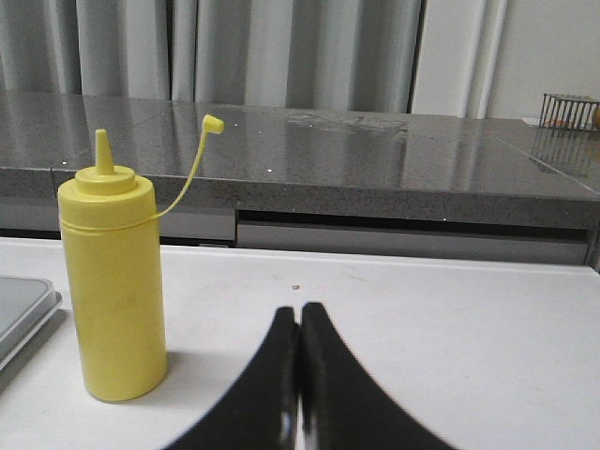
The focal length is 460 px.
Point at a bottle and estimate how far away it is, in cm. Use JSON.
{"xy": [107, 206], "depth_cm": 29.4}
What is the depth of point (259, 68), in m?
1.138
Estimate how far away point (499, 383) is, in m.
0.388
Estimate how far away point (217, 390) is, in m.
0.366
